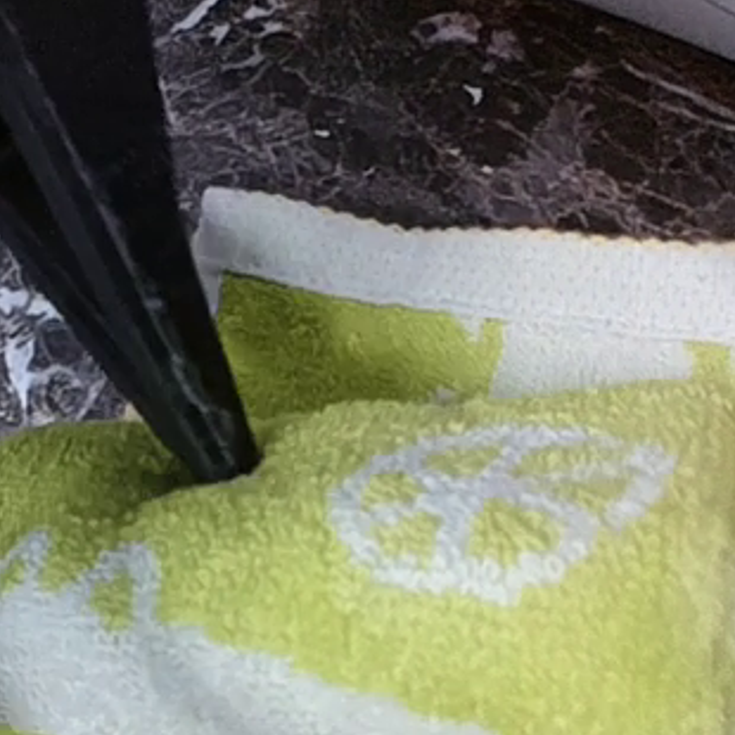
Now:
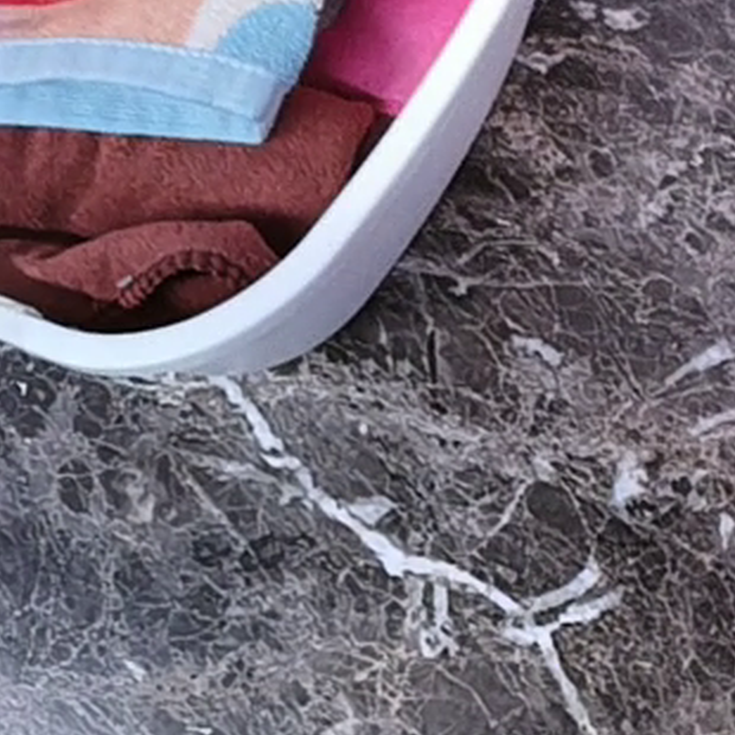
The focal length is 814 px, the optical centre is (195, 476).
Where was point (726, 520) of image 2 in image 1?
out of view
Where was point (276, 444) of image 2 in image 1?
out of view
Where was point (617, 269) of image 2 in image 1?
out of view
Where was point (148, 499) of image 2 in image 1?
out of view
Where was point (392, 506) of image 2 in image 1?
out of view
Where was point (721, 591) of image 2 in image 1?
out of view
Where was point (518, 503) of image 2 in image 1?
out of view
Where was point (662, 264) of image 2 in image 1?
out of view
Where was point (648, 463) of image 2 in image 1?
out of view
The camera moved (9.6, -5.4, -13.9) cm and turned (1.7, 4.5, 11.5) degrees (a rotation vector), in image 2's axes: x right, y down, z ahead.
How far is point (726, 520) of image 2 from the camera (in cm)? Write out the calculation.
In image 1: out of view, so can't triangulate
Estimated depth ≈ 18.8 cm
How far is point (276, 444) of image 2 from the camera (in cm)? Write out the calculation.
In image 1: out of view, so can't triangulate
Estimated depth ≈ 25.1 cm
